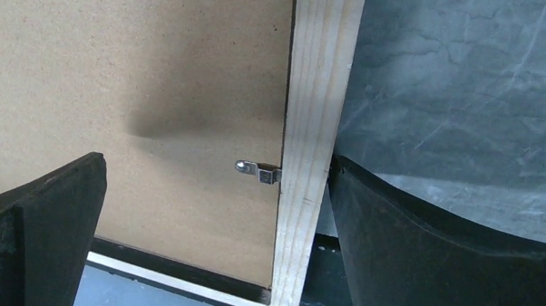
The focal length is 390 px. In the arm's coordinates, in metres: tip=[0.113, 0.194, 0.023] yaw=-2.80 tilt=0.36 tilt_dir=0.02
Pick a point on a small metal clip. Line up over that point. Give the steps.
Small metal clip: pixel (264, 171)
Going straight down, the gripper lands at: (221, 147)
Error right in the picture ≈ 0.018 m
Error up in the picture ≈ -0.007 m
Picture right, in the arm's axes = (cos(yaw), sin(yaw)) = (cos(-2.80), sin(-2.80)) = (-0.942, -0.335)
Picture up, in the arm's axes = (-sin(yaw), cos(yaw)) = (0.335, -0.942)
Move = error right * picture right + error up * picture up = 0.018 * (-0.942, -0.335) + (-0.007) * (0.335, -0.942) = (-0.019, 0.001) m
New position = tip + move = (0.113, 0.194) + (-0.019, 0.001) = (0.094, 0.195) m
Distance to move = sqrt((-0.019)^2 + 0.001^2) = 0.019 m
Lined up before moving (within 0.02 m)? 0.019 < 0.02, so yes
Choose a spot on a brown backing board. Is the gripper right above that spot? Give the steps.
Brown backing board: pixel (63, 26)
Going straight down, the gripper lands at: (221, 147)
Error right in the picture ≈ -0.058 m
Error up in the picture ≈ 0.043 m
Picture right, in the arm's axes = (cos(yaw), sin(yaw)) = (cos(-2.80), sin(-2.80)) = (-0.942, -0.335)
Picture up, in the arm's axes = (-sin(yaw), cos(yaw)) = (0.335, -0.942)
Move = error right * picture right + error up * picture up = -0.058 * (-0.942, -0.335) + 0.043 * (0.335, -0.942) = (0.069, -0.021) m
New position = tip + move = (0.113, 0.194) + (0.069, -0.021) = (0.182, 0.173) m
Distance to move = sqrt(0.069^2 + (-0.021)^2) = 0.072 m
Lined up (within 0.02 m)? 0.072 >= 0.02, so no
